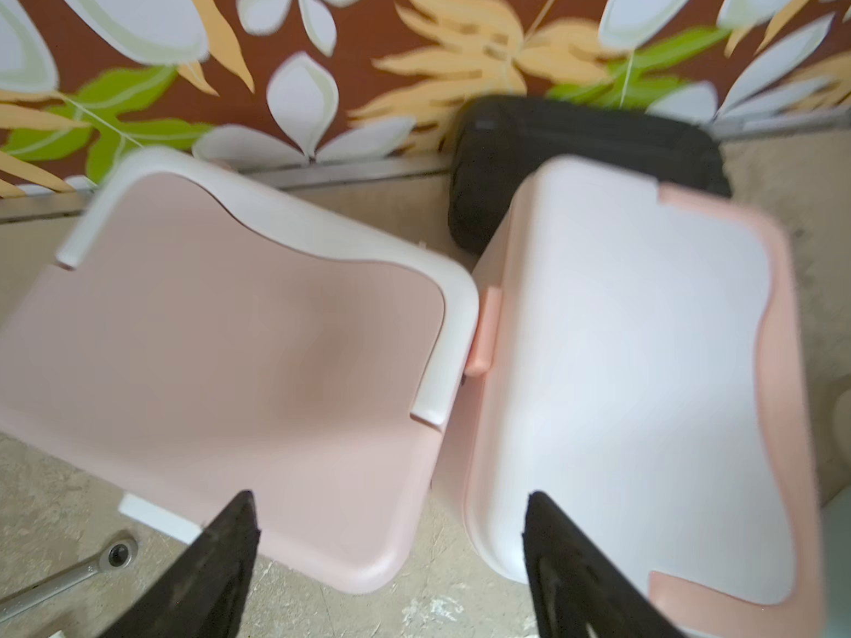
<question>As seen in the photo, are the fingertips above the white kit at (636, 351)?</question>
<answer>No.</answer>
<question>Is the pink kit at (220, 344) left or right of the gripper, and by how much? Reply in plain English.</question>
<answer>Maybe 7.9 cm left.</answer>
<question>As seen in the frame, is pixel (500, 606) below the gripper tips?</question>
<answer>Yes.</answer>
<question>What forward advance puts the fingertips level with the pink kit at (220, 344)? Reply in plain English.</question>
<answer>The pink kit at (220, 344) is 8.2 cm ahead.</answer>
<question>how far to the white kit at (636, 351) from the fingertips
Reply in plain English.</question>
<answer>Roughly 15.3 cm.</answer>
